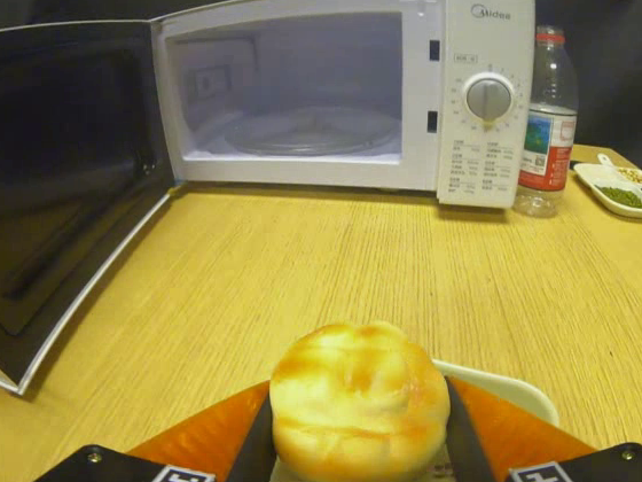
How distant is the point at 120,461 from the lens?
6.8cm

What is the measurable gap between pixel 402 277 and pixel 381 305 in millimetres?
39

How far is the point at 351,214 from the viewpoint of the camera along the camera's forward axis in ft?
1.22

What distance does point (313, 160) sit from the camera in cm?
37.7

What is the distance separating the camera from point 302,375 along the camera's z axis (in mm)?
121

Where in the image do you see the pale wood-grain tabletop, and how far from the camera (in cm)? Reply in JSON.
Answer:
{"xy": [331, 270], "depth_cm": 29.3}

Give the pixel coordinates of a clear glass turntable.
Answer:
(307,131)

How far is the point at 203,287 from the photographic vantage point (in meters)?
0.28

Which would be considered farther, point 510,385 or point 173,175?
point 173,175

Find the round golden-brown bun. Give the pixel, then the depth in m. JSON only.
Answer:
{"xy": [360, 409], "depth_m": 0.108}

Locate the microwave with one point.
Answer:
[353, 96]

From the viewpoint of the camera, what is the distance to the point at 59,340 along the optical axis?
237 mm

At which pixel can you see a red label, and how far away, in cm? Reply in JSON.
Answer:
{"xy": [550, 127], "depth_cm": 29.7}

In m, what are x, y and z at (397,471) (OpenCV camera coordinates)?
(0.021, 0.082, 0.095)

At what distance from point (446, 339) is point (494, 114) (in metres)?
0.22

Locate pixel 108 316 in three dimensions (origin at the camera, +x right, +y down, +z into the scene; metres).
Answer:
(-0.171, 0.067, 0.260)

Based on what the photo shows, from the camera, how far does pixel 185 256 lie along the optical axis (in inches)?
12.70

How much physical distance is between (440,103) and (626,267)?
0.24 m

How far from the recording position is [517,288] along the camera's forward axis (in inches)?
9.96

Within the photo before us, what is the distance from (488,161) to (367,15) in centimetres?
18.8

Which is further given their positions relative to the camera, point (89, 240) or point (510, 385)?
point (89, 240)

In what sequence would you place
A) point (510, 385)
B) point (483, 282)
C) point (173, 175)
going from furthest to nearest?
point (173, 175) → point (483, 282) → point (510, 385)
